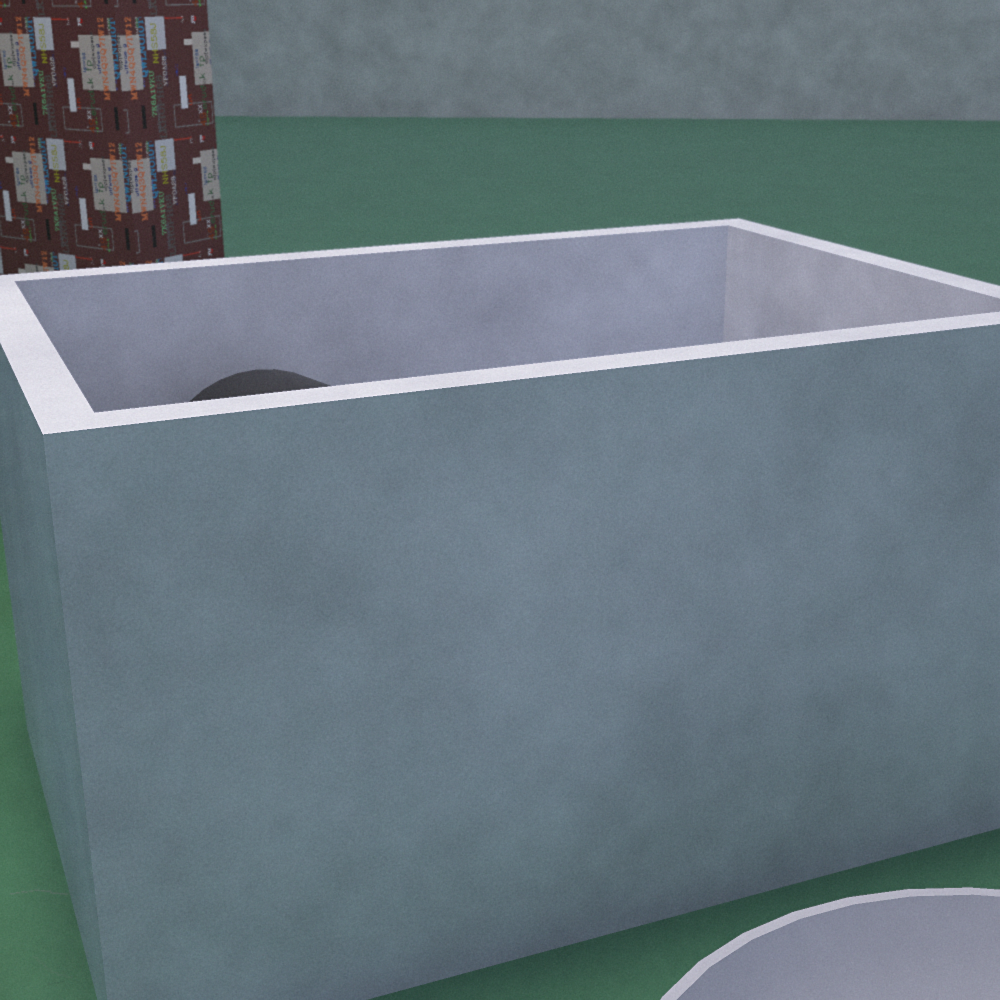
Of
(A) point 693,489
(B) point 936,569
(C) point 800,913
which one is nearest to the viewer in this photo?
(C) point 800,913

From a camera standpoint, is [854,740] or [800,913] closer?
[800,913]

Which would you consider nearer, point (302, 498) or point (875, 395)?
point (302, 498)

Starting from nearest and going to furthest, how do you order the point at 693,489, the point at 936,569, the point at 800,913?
the point at 800,913
the point at 693,489
the point at 936,569

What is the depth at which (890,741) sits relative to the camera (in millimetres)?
455

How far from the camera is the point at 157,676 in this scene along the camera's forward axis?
354mm

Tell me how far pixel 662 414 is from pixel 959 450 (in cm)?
10.1

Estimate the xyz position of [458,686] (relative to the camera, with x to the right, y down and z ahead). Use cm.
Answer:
(-1.1, 4.9, 38.8)

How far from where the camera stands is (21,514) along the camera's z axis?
42.4 centimetres

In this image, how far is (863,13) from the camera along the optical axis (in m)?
2.827

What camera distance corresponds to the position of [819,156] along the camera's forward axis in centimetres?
230.5

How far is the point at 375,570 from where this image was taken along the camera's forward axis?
36.8cm

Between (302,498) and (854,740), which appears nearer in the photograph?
(302,498)

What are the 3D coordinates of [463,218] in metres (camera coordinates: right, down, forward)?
(-0.043, -0.329, 1.734)

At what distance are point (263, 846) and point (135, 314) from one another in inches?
8.36

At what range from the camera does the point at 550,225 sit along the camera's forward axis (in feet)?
5.513

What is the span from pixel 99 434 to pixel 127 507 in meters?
0.018

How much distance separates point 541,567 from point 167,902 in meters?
0.127

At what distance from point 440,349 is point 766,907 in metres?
0.236

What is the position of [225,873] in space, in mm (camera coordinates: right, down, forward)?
(-70, 95, 377)

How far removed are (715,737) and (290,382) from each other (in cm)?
17.4

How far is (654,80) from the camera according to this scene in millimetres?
2924

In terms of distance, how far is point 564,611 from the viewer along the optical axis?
394 millimetres
